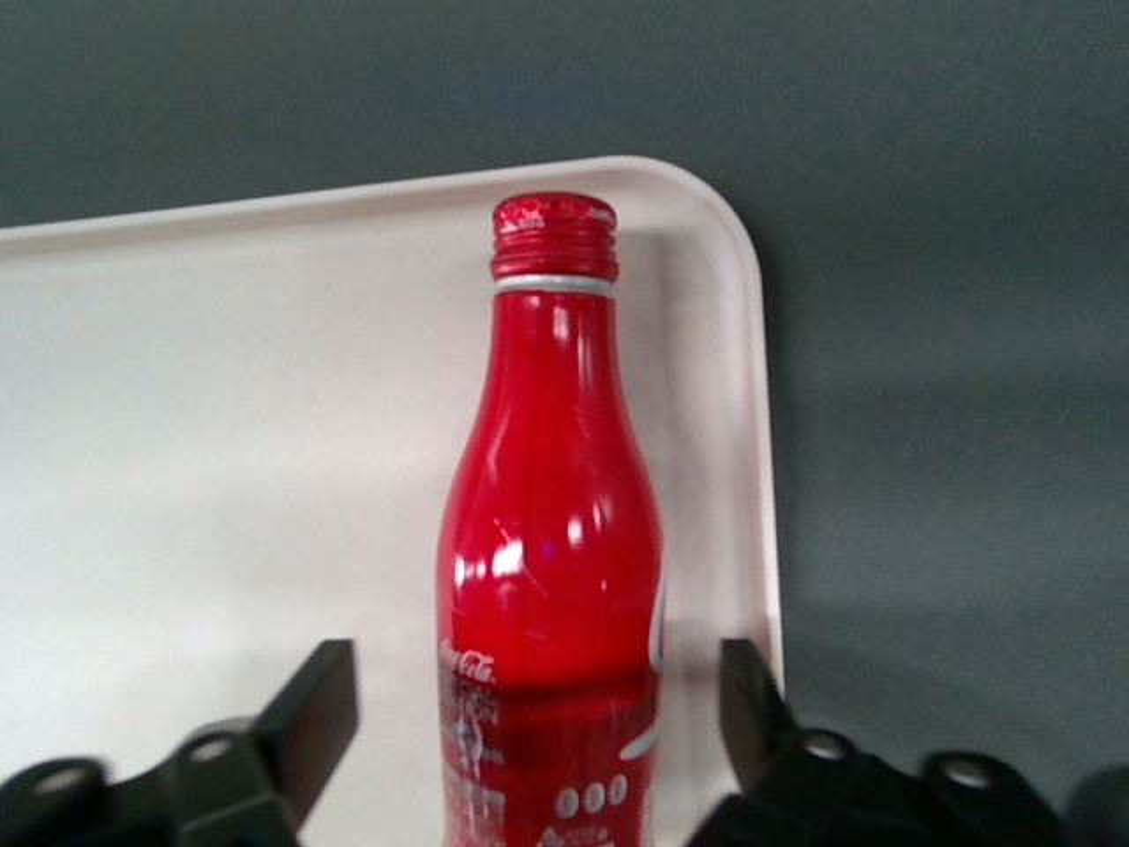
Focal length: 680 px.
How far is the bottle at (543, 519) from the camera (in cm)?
15.5
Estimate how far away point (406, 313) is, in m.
0.19
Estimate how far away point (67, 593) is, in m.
0.20
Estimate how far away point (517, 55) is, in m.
0.18
